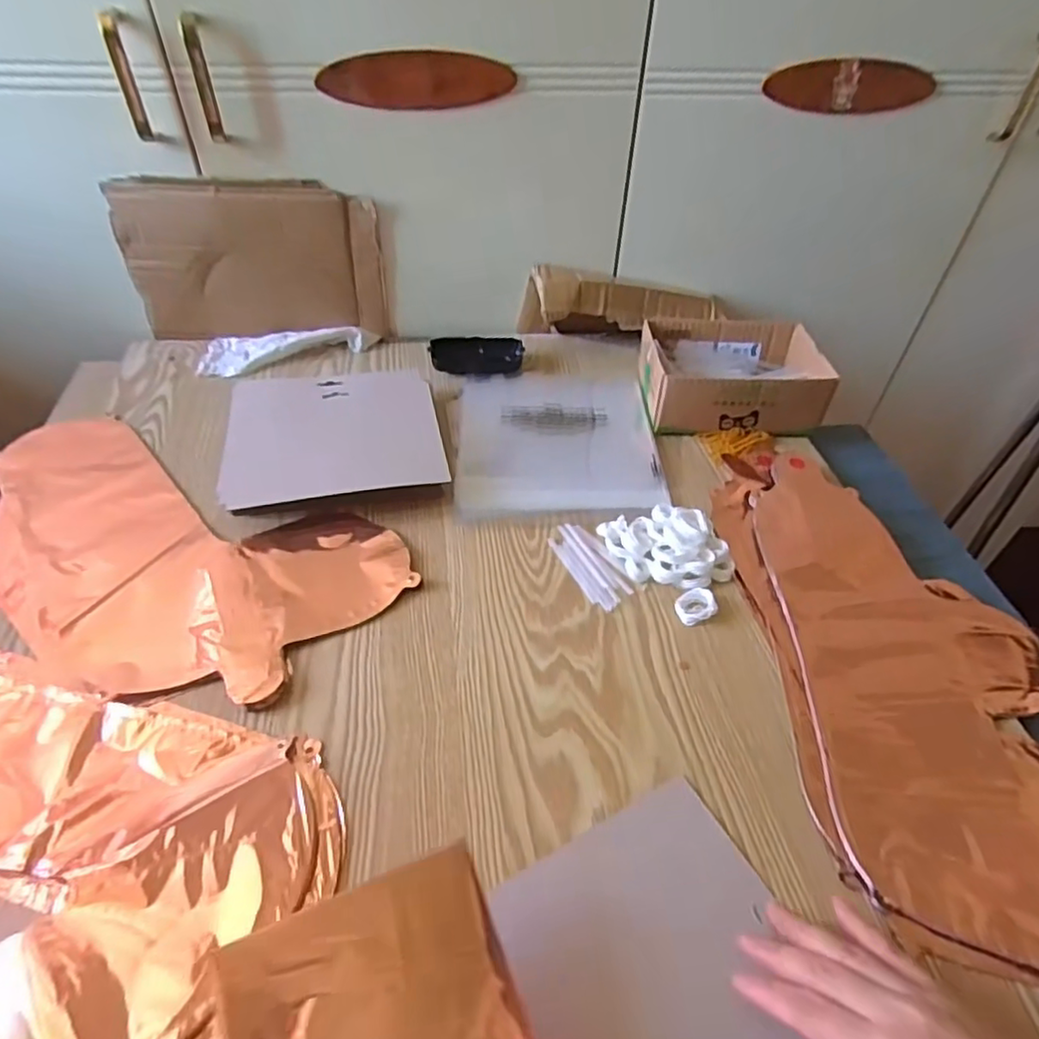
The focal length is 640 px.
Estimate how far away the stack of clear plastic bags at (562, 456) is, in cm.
66.9
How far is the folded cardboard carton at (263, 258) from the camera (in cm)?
71.6
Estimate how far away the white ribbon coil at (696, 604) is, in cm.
51.2
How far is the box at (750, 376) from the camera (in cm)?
69.6
